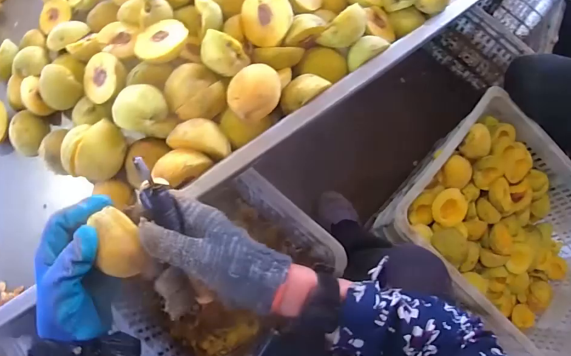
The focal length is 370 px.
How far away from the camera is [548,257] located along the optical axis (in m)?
0.748

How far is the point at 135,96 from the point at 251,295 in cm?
24.2

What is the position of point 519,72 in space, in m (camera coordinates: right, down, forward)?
(0.467, -0.189, 0.609)

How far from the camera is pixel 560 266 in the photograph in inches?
29.29

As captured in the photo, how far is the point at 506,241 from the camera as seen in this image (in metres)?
0.623

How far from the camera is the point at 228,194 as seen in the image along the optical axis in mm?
808

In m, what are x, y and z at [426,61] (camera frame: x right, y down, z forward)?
(0.398, -0.316, 0.956)

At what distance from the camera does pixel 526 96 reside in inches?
25.14

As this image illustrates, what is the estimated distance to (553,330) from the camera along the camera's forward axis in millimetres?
637

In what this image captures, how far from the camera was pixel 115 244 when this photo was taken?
267 mm

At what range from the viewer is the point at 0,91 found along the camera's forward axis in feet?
1.476

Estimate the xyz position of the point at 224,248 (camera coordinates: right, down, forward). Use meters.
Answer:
(-0.047, 0.056, 0.286)

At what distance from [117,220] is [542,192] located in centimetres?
77.7

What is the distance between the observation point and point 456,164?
62.9 centimetres
